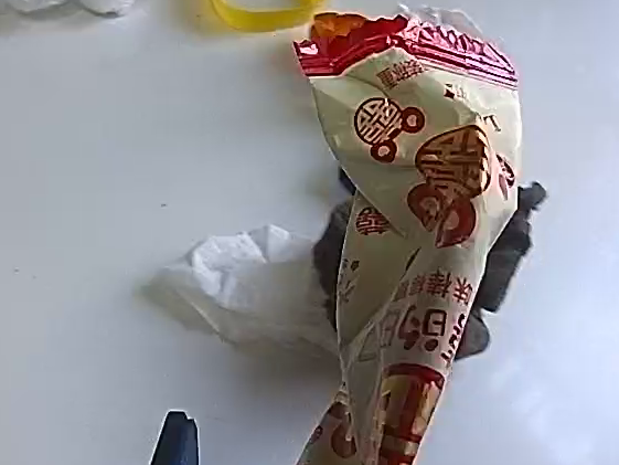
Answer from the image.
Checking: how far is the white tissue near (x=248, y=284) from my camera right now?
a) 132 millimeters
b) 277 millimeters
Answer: b
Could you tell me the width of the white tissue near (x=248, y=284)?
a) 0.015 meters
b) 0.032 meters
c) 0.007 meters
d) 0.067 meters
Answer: d
